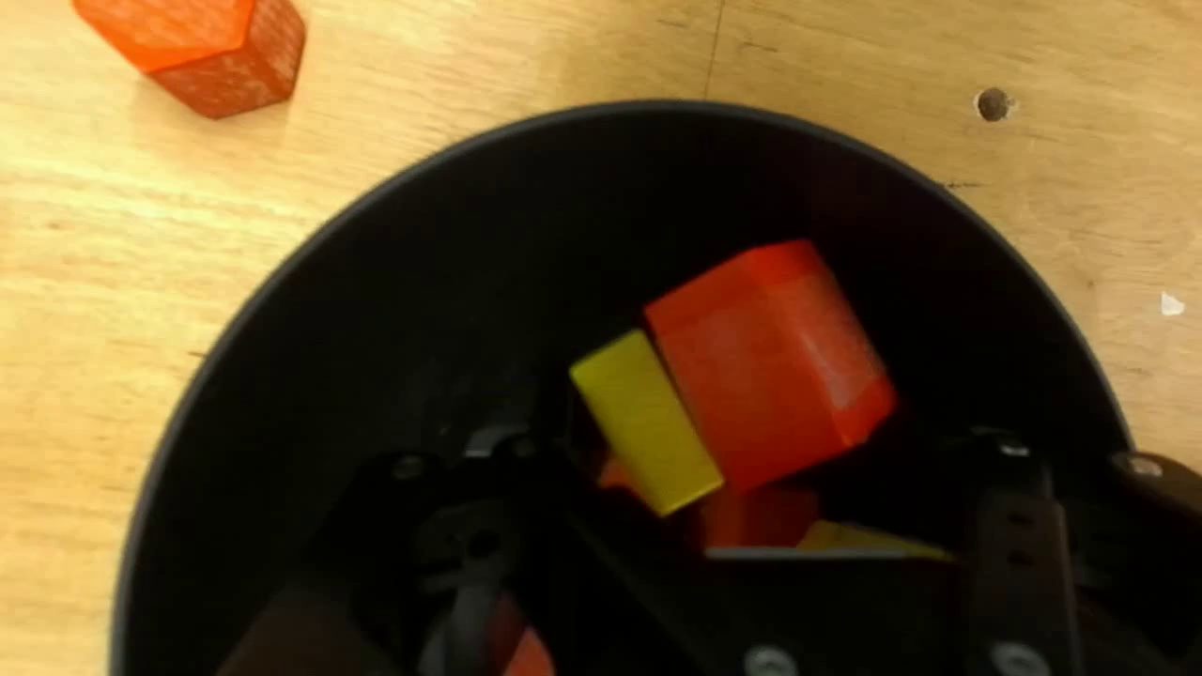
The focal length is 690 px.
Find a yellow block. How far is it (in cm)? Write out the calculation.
Location: (648, 422)
Opposite edges: (609, 445), (683, 405)
Apparent size = sqrt((683 - 609)^2 + (445 - 405)^2) = 84 px
Actual size: about 1.8 cm
Distance from the camera = focal length * actual size / apparent size = 690 * 1.8 / 84 = 14.8 cm
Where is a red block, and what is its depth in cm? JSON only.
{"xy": [765, 376], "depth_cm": 12.8}
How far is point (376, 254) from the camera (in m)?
0.120
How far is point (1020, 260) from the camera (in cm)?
11.8
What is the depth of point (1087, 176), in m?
0.194
